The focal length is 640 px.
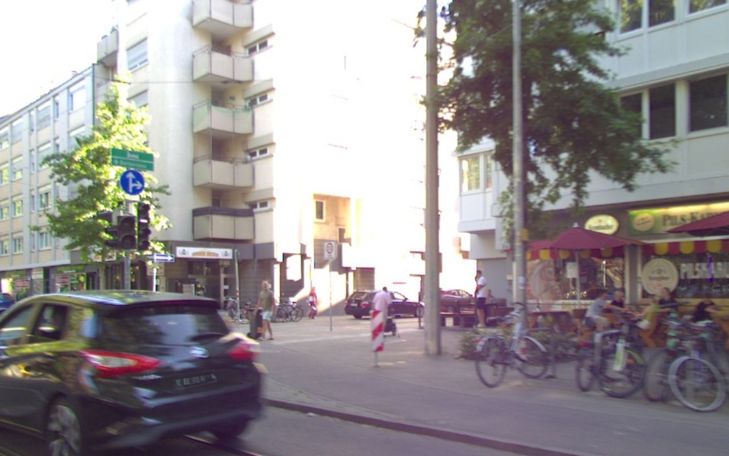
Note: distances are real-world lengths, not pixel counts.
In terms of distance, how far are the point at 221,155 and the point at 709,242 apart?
27.1 metres

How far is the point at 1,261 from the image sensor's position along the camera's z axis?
177 feet

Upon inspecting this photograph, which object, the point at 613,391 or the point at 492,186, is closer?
the point at 613,391

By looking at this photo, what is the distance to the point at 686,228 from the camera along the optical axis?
50.5 feet

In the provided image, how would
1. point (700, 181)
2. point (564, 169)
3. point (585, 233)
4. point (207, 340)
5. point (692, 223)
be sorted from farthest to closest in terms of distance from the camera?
1. point (564, 169)
2. point (585, 233)
3. point (700, 181)
4. point (692, 223)
5. point (207, 340)

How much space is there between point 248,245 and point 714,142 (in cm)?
2385

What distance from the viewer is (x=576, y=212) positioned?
14198mm

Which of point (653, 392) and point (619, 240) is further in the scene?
point (619, 240)

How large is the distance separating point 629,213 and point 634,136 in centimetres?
551

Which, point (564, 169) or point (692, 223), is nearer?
point (692, 223)

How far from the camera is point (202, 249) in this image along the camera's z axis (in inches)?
1263

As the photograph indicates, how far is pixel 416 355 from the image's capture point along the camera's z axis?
13.6 metres

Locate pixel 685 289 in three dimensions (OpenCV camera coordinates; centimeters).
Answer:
(849, 156, 1623)

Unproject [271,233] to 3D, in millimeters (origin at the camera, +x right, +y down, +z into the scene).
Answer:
(-4606, 333, 32397)

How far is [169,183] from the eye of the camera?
33.4m

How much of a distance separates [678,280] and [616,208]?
247 centimetres

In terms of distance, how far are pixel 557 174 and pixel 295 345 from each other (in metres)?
13.0

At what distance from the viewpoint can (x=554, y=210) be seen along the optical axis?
14001mm

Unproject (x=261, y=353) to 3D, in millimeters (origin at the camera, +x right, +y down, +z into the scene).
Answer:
(-820, 983, 5135)

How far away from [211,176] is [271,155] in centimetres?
316

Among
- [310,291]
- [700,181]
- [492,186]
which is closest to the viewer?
[700,181]

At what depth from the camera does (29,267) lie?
48.2 metres

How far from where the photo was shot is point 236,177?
3369 cm
